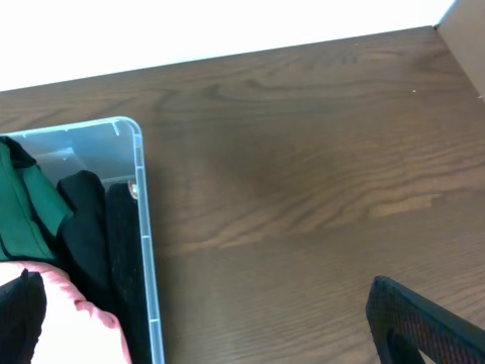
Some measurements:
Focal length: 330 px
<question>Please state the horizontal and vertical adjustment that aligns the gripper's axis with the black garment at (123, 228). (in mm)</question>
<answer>Move 91mm to the left and 126mm down.</answer>
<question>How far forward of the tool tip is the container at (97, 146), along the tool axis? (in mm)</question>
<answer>329mm or so.</answer>
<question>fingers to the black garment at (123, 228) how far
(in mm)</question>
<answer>I'd put it at 281mm.</answer>
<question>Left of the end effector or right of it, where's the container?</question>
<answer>I'm going with left.</answer>
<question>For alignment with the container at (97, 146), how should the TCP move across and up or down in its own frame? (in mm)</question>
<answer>You'd move 141mm to the left and 63mm down.</answer>
